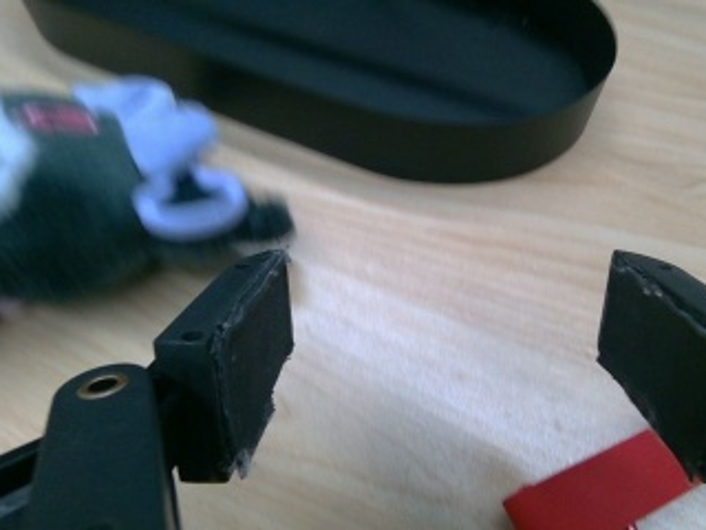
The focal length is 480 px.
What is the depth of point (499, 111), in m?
0.216
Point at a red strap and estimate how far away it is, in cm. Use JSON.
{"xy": [621, 484], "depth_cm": 11.5}
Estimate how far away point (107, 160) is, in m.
0.125
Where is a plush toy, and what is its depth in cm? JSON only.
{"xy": [84, 199], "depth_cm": 11.8}
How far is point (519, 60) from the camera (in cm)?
24.2
